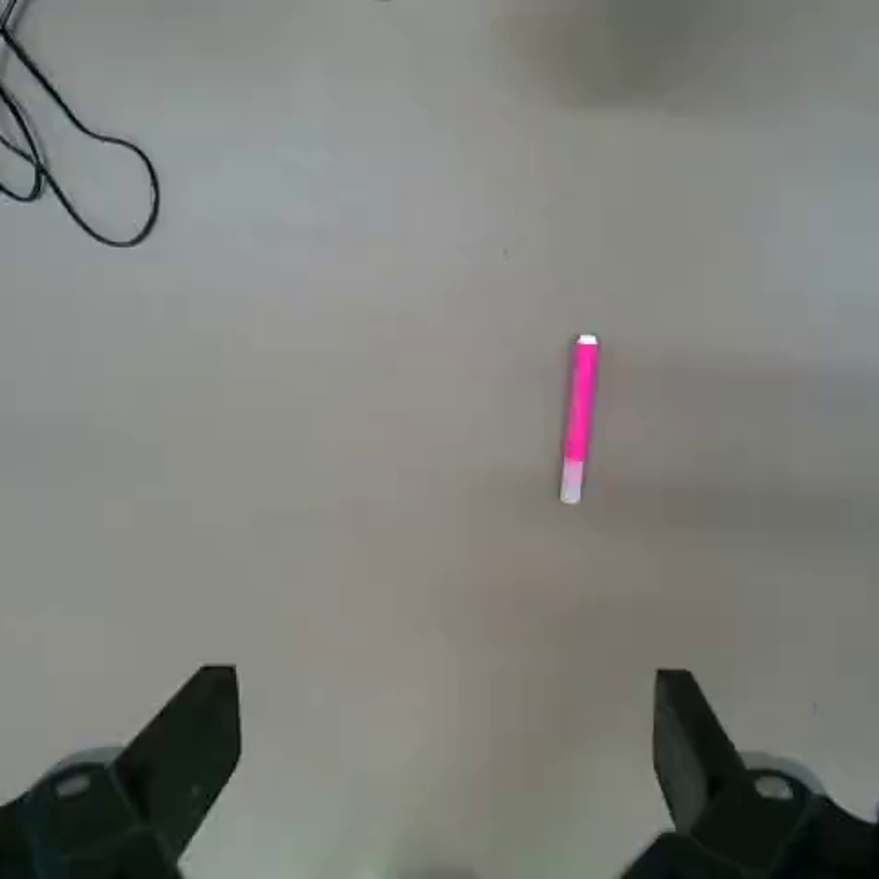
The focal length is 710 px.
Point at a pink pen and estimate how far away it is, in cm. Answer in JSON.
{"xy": [579, 418], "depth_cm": 54.9}
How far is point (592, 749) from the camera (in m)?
0.632
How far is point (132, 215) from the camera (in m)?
0.532
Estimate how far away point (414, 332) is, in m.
0.548
